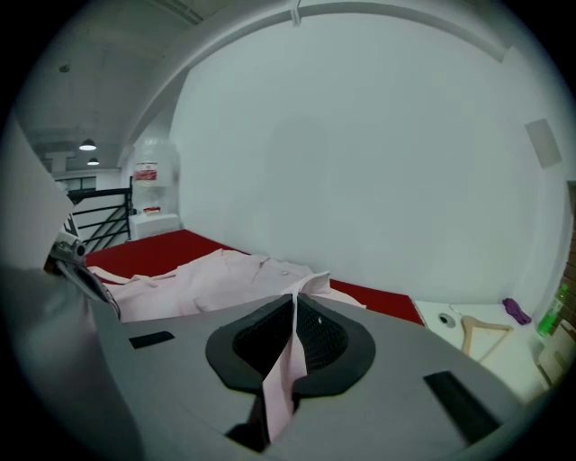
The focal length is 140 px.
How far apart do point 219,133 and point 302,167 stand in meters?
0.470

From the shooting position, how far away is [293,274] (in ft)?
1.438

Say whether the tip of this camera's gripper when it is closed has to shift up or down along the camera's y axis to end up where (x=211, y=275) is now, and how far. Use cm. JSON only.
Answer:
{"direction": "down", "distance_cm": 8.1}

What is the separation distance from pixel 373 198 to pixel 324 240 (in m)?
0.202

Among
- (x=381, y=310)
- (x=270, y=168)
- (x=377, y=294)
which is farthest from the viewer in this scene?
(x=270, y=168)

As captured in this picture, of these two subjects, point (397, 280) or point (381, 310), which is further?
point (397, 280)

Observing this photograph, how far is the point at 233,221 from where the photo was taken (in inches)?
22.21

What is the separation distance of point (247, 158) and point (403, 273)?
0.692 metres

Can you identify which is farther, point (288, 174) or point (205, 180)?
point (205, 180)

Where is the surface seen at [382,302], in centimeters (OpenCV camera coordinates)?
(25.7, 21.1, 32.6)

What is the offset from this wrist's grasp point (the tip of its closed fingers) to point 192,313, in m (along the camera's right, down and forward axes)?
(-0.200, 0.121, 0.109)

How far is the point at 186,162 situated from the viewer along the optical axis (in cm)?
64.3

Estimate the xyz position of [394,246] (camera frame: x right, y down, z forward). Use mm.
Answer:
(311, 52, 360)

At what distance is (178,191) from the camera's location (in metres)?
0.707

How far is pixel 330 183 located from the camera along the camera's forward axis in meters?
0.402

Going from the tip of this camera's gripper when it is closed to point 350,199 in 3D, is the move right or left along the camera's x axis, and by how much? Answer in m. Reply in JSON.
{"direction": "right", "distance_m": 0.181}

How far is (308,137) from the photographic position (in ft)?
1.306

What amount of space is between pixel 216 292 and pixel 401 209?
553 millimetres

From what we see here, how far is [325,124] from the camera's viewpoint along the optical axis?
0.371 m

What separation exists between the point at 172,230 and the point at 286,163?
0.781 meters

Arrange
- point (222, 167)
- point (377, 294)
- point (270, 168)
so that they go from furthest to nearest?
point (222, 167) > point (270, 168) > point (377, 294)

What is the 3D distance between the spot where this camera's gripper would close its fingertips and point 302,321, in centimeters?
2.7

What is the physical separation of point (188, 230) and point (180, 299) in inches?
24.70

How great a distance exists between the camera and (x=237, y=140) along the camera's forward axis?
1.623ft

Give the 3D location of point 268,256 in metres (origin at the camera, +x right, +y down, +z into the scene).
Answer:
(-0.096, 0.106, 0.526)

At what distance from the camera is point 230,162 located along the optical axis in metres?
0.522
